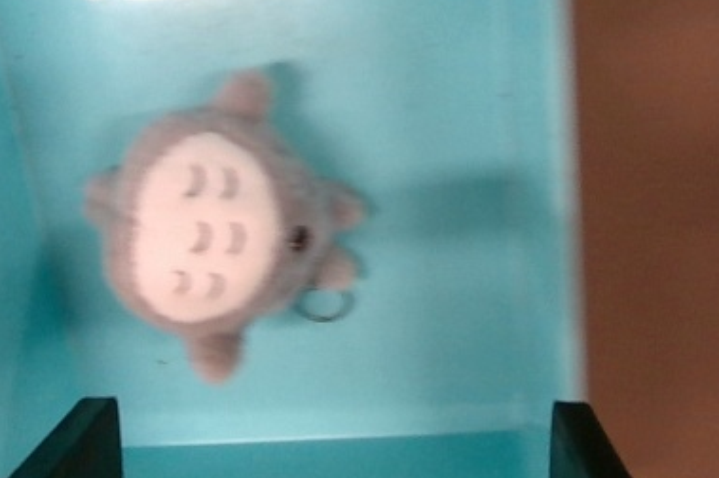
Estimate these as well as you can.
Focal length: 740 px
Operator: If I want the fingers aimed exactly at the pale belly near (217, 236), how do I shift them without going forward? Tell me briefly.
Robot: The offset is 1.9 inches left and 1.1 inches up.
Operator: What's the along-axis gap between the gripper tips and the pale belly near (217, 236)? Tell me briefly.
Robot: 4.0 inches forward.
